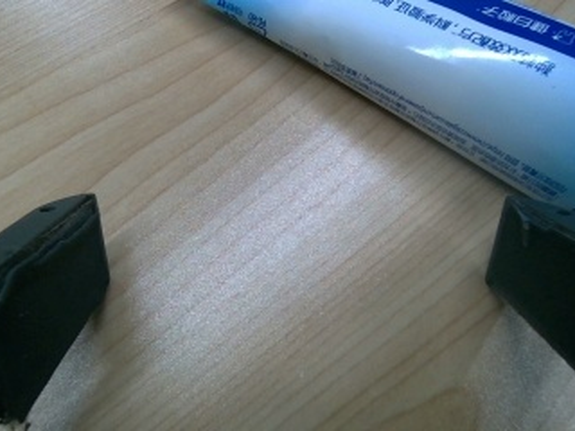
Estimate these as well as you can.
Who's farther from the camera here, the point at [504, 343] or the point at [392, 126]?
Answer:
point at [392, 126]
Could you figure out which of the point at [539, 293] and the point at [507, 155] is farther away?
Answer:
point at [507, 155]
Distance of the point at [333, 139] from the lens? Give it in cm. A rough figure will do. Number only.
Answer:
11
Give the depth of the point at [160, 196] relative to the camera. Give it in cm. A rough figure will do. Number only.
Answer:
10
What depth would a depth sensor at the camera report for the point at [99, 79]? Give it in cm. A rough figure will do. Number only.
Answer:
12
